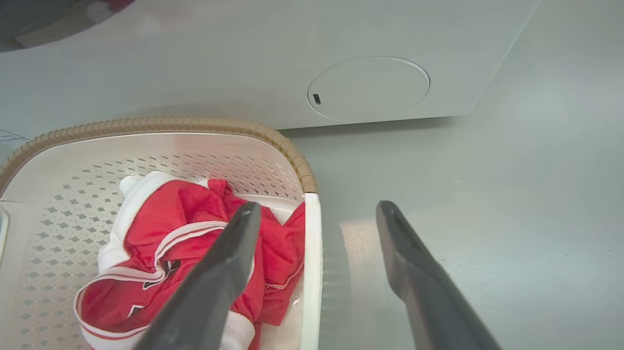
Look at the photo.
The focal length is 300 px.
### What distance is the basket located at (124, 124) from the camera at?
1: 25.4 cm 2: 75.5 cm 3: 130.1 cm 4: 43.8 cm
1

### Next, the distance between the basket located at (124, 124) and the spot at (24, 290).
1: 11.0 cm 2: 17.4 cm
2

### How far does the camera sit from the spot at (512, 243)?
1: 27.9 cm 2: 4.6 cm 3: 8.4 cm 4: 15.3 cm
1

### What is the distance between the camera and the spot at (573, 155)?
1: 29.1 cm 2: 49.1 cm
1

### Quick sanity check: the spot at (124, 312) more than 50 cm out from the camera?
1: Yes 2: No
2

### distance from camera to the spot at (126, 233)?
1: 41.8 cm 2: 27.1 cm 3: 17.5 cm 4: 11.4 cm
2

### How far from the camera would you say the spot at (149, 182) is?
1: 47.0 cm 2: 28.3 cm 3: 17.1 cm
2

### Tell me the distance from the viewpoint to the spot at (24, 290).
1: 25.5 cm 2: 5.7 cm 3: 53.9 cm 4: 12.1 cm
1

